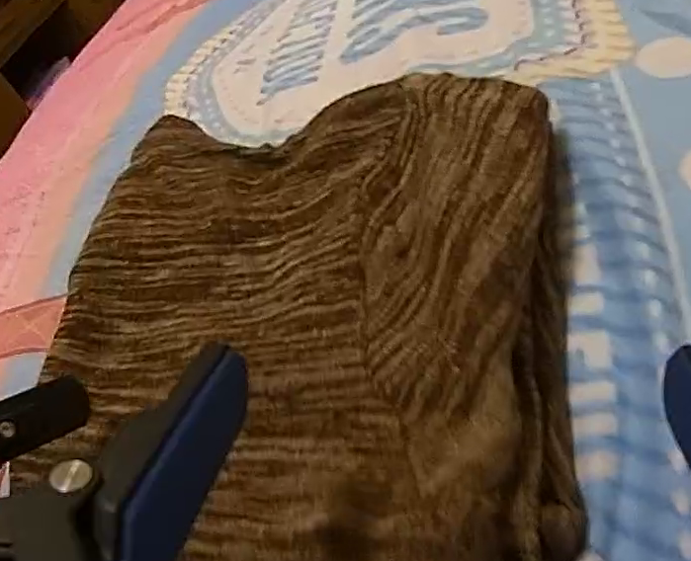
### Work out how far the point at (594, 377) is from the camera's viewpoint.
15.6 cm

### How far back from the lens is the point at (554, 242)?
18.7 cm

### How much is the distance from the point at (156, 237) to the point at (594, 377)?
17.9 cm

### Along the viewing direction, how far away is the point at (131, 48)?
62.5 cm

### Which is nearest the camera out of the point at (420, 306) and the point at (156, 237)?
the point at (420, 306)

